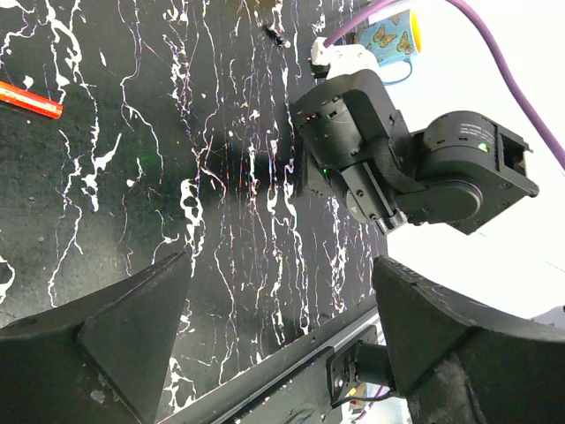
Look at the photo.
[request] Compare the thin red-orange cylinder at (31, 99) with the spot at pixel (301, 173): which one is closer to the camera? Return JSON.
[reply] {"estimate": "thin red-orange cylinder at (31, 99)"}
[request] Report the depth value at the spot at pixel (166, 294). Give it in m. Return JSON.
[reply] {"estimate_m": 0.119}
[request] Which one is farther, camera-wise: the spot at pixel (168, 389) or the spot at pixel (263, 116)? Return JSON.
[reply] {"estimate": "spot at pixel (263, 116)"}
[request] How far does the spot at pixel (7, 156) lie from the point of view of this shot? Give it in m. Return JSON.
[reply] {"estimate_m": 0.206}
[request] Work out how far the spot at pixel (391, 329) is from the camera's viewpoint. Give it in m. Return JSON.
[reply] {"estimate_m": 0.122}
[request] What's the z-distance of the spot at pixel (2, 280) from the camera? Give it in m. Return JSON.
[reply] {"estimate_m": 0.200}
